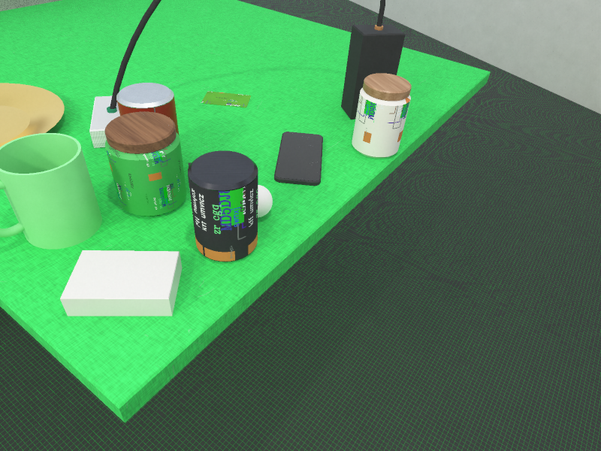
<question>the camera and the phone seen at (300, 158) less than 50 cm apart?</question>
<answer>Nope</answer>
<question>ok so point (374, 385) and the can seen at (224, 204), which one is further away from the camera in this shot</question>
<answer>point (374, 385)</answer>
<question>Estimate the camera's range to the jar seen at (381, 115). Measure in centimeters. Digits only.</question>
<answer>65.6</answer>
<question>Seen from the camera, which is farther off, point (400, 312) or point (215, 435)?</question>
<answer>point (400, 312)</answer>
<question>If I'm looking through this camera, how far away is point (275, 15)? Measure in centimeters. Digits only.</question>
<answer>127.8</answer>
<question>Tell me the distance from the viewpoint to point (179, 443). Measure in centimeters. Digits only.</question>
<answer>116.4</answer>
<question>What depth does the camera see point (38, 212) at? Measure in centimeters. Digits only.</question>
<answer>47.2</answer>
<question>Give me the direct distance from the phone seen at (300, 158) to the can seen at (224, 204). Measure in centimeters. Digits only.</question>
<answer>25.3</answer>
